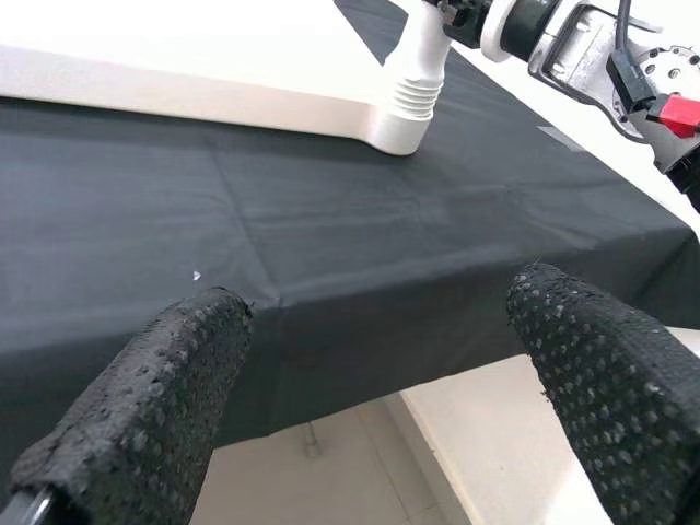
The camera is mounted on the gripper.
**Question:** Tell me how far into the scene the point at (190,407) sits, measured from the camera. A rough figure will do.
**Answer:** 7 cm.

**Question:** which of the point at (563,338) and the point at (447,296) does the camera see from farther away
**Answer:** The point at (447,296).

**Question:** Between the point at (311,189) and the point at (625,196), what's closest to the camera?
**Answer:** The point at (311,189).

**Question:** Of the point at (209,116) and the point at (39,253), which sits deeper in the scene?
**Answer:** The point at (209,116).

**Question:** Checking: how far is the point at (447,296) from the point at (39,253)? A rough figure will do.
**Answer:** 25 cm.

